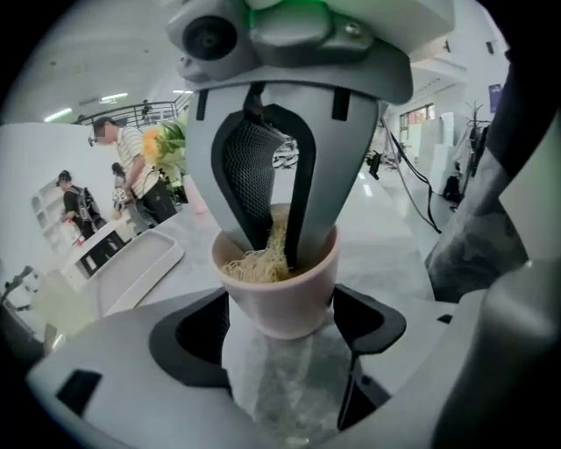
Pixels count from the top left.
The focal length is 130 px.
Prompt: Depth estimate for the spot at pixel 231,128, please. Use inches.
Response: about 2.6 in

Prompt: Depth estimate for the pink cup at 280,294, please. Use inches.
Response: about 2.5 in

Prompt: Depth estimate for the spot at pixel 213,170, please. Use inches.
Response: about 3.1 in

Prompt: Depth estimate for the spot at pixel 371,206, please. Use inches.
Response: about 10.7 in

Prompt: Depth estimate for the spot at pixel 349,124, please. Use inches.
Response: about 2.1 in

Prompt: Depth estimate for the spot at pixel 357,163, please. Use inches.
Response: about 2.4 in

